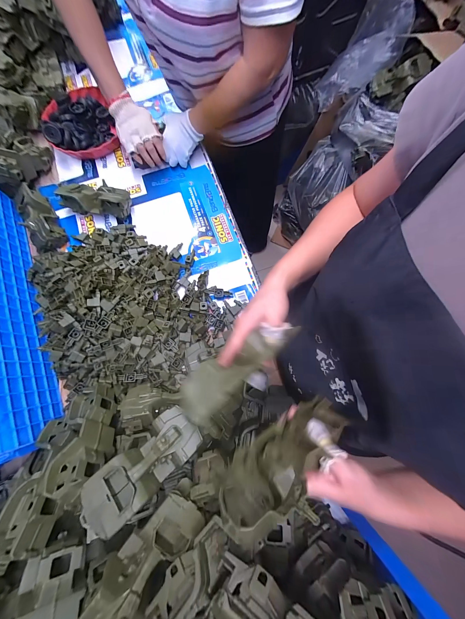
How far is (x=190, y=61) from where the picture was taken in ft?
1.415

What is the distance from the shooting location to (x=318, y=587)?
29.4 centimetres

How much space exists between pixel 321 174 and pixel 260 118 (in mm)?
445

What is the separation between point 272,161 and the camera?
1263 millimetres

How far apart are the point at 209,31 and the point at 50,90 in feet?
2.013

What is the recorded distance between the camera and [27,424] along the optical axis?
1.298 ft

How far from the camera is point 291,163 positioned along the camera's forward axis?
51.17 inches

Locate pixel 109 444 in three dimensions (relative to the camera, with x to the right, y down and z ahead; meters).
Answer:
(-0.213, 0.234, 0.381)

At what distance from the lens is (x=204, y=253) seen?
58.6 cm

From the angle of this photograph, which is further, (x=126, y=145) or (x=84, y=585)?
(x=126, y=145)

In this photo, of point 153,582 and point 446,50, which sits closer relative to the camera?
point 153,582

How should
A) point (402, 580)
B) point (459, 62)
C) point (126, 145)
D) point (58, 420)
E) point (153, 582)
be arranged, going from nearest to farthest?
1. point (459, 62)
2. point (402, 580)
3. point (153, 582)
4. point (58, 420)
5. point (126, 145)

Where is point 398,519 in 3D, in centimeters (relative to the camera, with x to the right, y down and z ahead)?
(17.1, 21.7, 22.7)

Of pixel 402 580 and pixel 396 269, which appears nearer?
pixel 396 269

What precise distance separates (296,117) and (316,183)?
1.278 ft

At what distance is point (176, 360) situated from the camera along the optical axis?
19.19 inches

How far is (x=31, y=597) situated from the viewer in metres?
0.302

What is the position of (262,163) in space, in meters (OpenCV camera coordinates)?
(0.172, -0.839, 1.269)

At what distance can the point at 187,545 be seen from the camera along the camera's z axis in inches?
12.39

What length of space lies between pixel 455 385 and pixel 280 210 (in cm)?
126.5

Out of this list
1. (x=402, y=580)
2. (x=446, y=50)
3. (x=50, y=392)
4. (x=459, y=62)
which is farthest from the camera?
(x=446, y=50)

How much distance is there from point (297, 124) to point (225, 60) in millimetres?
802

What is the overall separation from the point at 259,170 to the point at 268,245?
0.441 meters
